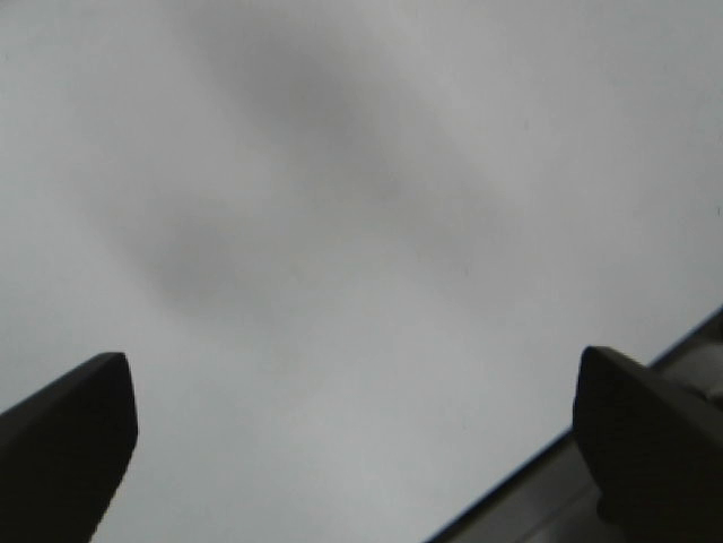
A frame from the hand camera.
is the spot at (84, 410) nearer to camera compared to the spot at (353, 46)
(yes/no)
yes

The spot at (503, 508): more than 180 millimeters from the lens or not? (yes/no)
yes

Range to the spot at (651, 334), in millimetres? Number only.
280

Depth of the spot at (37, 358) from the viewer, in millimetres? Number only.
237

